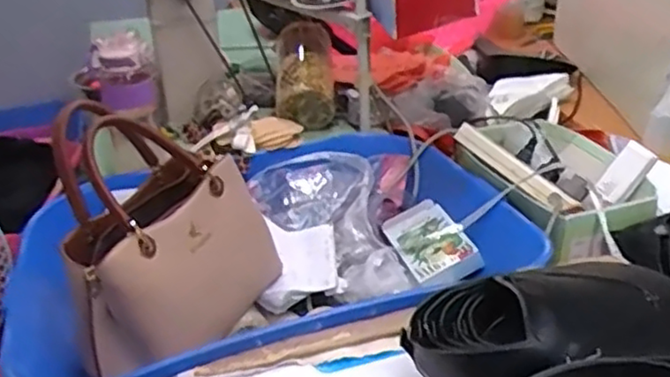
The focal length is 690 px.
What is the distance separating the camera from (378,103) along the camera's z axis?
117.9cm

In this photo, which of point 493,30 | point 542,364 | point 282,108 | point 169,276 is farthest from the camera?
point 493,30

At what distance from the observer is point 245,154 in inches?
41.76

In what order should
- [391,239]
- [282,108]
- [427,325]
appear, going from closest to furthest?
[427,325] < [391,239] < [282,108]

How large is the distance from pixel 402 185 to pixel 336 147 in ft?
0.416

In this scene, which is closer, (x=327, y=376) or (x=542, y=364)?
(x=542, y=364)

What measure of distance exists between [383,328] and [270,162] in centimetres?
45.4

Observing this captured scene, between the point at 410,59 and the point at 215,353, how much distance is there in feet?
3.004

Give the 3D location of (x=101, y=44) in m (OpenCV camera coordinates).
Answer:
(-0.311, -0.192, 0.920)

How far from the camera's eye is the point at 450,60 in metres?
1.462

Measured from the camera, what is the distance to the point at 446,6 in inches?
40.37

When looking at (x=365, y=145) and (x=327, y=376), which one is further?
(x=365, y=145)

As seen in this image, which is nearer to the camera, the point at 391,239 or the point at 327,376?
the point at 327,376

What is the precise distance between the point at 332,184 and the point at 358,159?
0.199 ft

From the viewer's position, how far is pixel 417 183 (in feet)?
3.555

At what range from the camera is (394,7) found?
1026 millimetres

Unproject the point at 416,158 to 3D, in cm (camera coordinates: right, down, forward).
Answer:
(12.8, -4.7, 109.0)

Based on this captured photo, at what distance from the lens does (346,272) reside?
3.090 feet

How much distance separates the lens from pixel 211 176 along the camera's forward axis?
2.633 feet

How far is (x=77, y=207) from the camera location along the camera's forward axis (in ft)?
3.339

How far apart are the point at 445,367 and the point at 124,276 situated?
14.37 inches

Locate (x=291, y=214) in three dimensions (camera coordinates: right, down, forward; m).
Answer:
(-0.065, 0.039, 1.040)

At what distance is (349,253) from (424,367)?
0.395 meters
